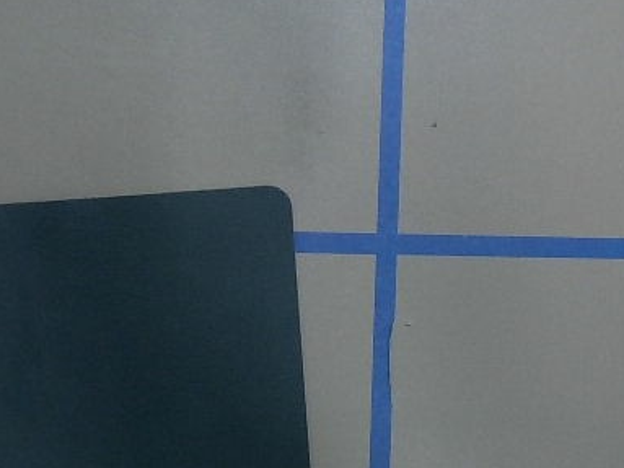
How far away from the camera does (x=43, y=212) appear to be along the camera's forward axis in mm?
345

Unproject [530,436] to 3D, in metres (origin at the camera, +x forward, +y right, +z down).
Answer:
(0.366, 0.106, 0.098)

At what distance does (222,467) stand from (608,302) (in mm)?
201

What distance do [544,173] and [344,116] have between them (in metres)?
0.10

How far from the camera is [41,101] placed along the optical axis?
344mm

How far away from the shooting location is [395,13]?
0.35m

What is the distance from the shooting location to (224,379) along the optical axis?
0.35 m

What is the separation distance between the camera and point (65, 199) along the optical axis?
1.137 feet

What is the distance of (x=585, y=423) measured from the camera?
1.207ft

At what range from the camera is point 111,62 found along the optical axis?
345 millimetres

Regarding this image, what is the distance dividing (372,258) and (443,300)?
0.04 metres

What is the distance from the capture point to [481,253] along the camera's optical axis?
0.36 metres

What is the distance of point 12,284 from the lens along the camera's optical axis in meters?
0.35

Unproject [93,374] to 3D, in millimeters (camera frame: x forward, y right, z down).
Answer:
(350, -101, 65)

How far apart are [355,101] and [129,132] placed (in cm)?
10.7

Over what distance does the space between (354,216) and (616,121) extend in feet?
0.44

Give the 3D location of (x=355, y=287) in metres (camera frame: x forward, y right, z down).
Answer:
(0.357, 0.021, 0.026)

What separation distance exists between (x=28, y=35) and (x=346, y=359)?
211 mm
